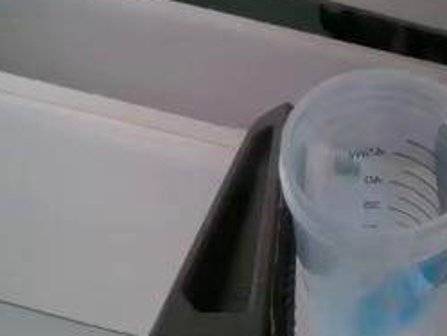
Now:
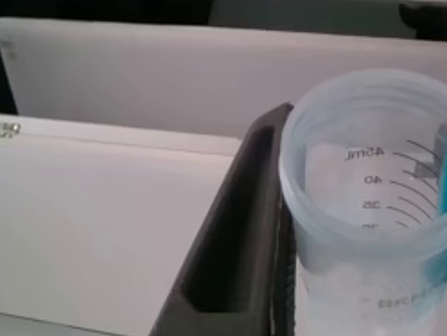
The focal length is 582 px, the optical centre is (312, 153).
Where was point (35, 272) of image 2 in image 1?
out of view
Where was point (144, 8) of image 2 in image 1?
out of view
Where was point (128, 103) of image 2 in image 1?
[34, 56]
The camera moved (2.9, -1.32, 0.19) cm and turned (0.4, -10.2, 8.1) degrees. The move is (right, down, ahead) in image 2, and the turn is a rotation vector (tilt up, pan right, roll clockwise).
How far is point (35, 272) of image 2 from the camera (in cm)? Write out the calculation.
In image 1: out of view, so can't triangulate
Depth by eye ≈ 111.8 cm
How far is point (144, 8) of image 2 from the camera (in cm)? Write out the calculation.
In image 1: out of view, so can't triangulate
Depth by eye ≈ 160.0 cm
